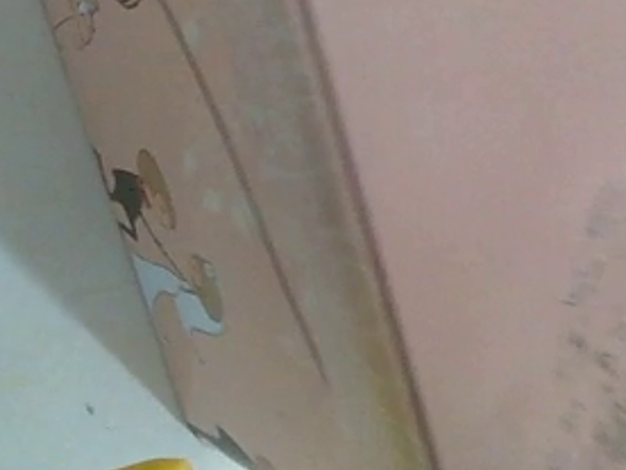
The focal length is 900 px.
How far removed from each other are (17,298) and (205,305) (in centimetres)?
3.8

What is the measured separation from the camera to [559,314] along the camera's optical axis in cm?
10.8

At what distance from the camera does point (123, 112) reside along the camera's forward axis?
0.468ft

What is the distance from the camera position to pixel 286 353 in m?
0.120

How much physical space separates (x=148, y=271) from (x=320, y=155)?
76 millimetres

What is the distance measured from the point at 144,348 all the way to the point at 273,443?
0.139ft

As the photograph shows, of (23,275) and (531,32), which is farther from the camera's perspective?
(23,275)

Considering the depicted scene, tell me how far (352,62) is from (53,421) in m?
0.100

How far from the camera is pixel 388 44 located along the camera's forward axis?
94 mm

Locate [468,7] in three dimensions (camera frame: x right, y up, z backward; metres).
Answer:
(0.018, 0.026, -0.098)

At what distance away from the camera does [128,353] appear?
0.557 feet

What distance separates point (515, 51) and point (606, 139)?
1.9 centimetres

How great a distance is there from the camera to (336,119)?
0.091 metres

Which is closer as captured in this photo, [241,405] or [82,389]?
[241,405]

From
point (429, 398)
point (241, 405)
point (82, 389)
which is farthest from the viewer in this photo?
point (82, 389)

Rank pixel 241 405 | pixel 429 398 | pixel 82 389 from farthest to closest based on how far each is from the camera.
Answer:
pixel 82 389 > pixel 241 405 > pixel 429 398

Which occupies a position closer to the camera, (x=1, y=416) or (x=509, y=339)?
(x=509, y=339)

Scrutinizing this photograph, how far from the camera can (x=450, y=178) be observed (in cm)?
9.8

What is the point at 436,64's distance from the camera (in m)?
0.097

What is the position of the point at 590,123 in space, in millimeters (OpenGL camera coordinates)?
(35, 14, -109)

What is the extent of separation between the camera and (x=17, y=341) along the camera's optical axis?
16.0cm

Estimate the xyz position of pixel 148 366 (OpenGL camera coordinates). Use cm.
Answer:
(-2.9, -2.4, -17.2)

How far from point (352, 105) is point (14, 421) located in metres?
0.098
